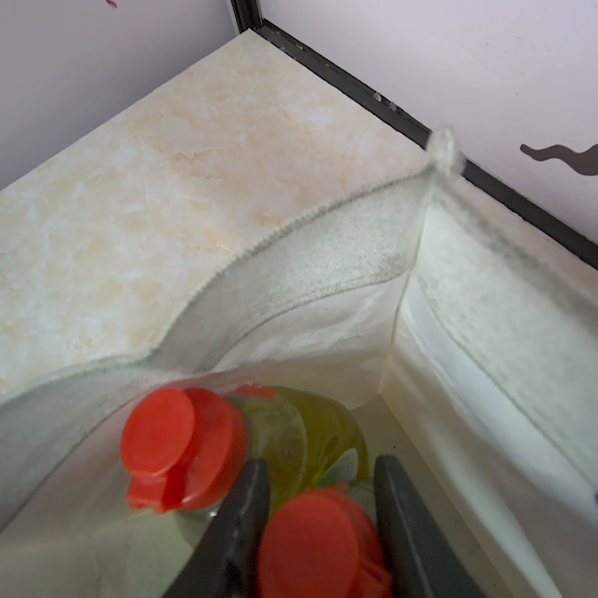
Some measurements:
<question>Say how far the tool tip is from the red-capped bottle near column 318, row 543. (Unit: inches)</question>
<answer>around 1.1 inches</answer>
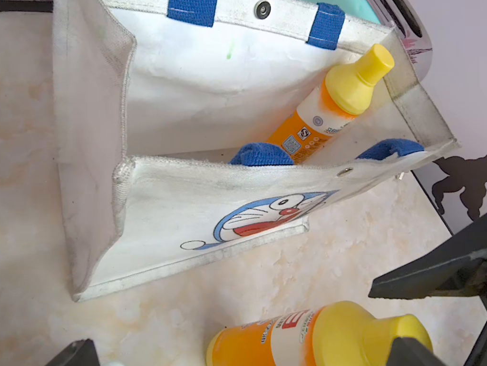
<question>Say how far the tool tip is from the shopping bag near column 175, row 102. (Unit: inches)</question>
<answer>around 10.4 inches</answer>
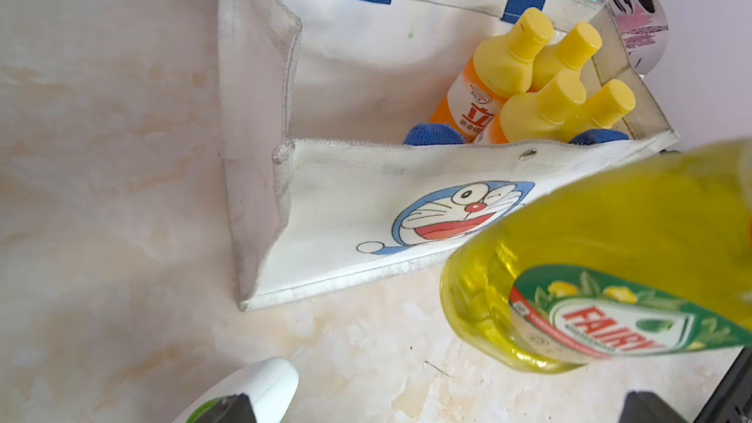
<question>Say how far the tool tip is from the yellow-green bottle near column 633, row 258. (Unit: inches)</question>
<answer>around 2.8 inches</answer>
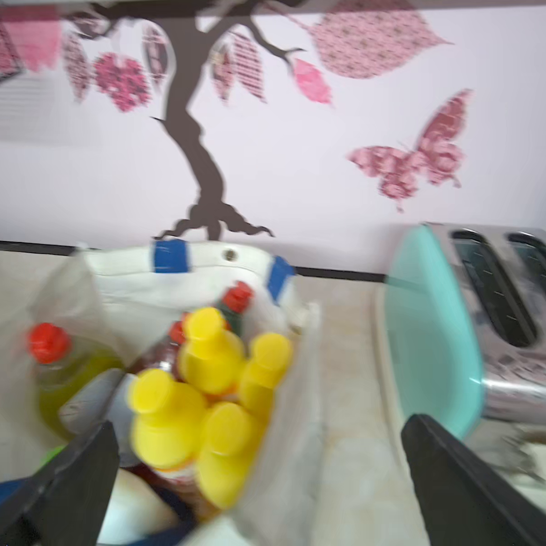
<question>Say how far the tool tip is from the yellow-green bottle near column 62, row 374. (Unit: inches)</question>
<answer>around 11.3 inches</answer>
